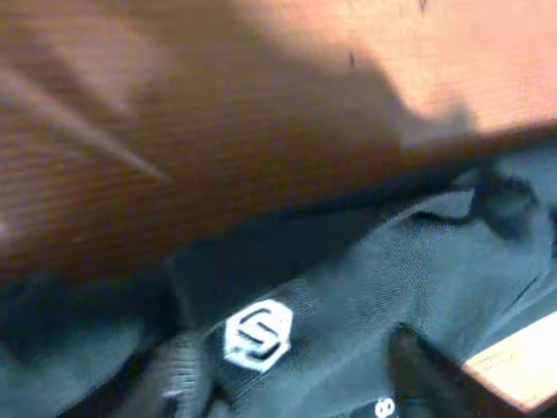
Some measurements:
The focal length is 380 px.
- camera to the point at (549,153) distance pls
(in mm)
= 210
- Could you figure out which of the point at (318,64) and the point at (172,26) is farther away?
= point at (318,64)
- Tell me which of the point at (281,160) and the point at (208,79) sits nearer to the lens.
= point at (208,79)
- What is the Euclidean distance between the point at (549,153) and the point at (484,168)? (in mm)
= 55
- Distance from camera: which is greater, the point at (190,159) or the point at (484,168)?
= point at (484,168)
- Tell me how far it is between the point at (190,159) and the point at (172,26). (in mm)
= 42
